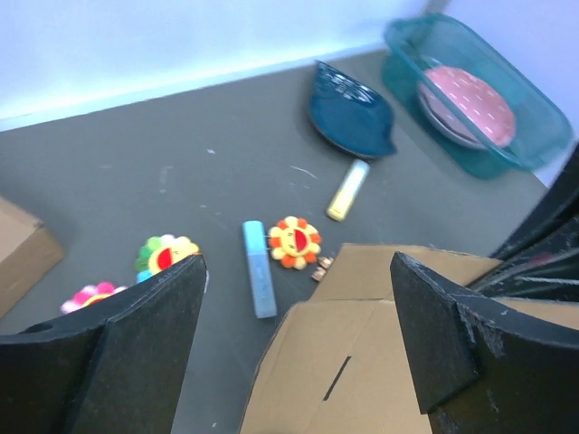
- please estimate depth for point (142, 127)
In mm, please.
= 484
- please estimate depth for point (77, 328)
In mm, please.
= 73
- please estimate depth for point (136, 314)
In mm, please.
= 88
